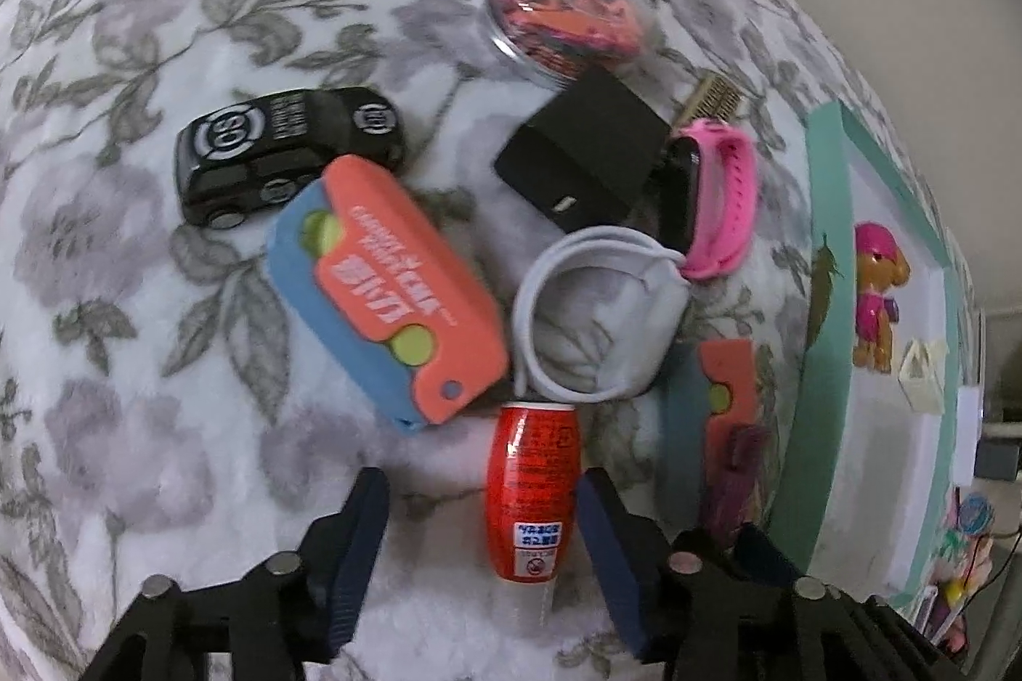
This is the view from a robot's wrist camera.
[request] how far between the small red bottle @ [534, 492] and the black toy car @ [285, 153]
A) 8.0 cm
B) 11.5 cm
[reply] B)
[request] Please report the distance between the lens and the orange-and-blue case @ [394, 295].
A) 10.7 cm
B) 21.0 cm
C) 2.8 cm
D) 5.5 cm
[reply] A)
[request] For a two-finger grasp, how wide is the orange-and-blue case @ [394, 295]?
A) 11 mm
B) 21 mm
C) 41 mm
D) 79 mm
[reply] C)
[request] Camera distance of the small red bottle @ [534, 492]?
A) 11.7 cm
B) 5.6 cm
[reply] A)
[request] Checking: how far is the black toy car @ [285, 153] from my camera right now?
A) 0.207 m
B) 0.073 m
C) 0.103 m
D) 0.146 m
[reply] C)
